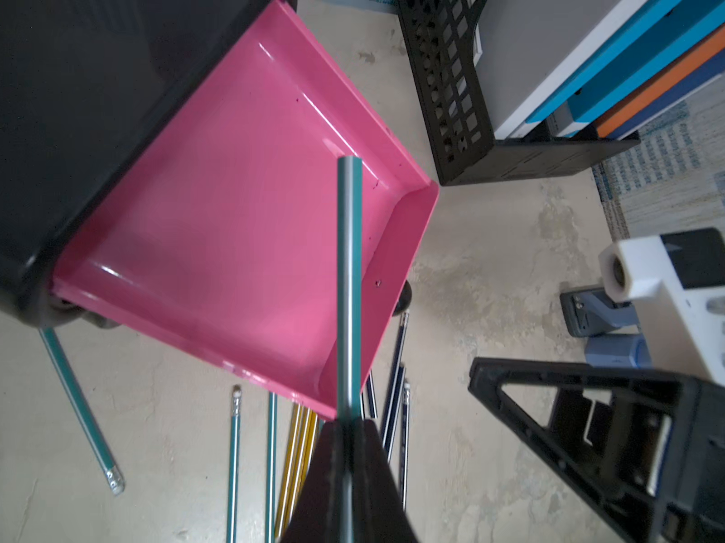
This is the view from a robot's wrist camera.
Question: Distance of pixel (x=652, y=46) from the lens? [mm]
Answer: 256 millimetres

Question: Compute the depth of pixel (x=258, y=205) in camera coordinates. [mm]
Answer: 174 millimetres

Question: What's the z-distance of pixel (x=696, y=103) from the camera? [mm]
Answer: 427 millimetres

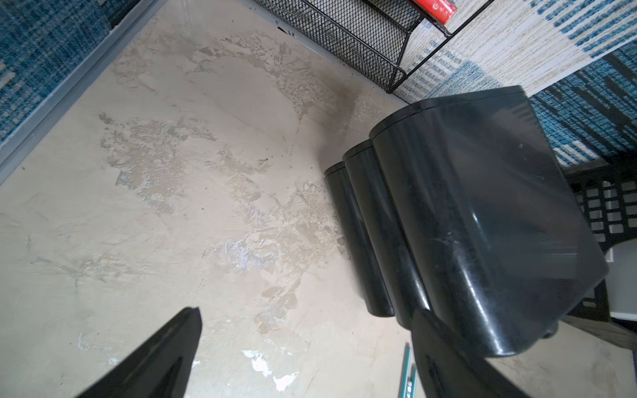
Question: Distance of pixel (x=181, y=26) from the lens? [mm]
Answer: 337 millimetres

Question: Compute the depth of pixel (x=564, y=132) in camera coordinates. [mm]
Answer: 411 millimetres

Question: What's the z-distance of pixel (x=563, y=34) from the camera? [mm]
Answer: 306 millimetres

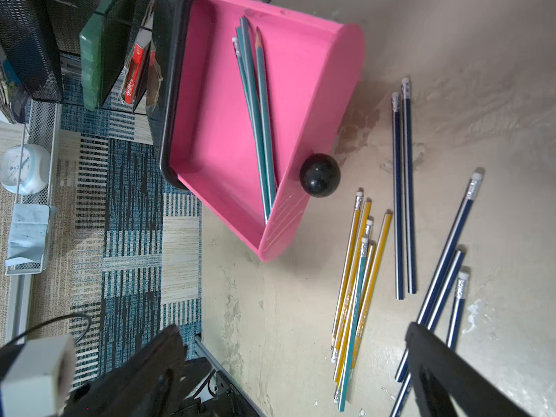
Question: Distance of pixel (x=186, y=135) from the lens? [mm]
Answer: 288 millimetres

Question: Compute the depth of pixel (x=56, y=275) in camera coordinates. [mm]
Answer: 639 millimetres

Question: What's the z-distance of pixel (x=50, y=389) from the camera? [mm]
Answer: 135 millimetres

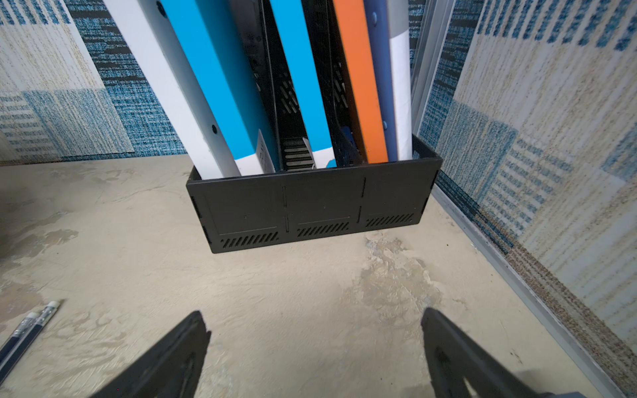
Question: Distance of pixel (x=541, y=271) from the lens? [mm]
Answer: 241 millimetres

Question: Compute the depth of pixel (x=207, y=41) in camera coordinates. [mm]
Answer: 178 millimetres

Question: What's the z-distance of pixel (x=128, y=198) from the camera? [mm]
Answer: 326 millimetres

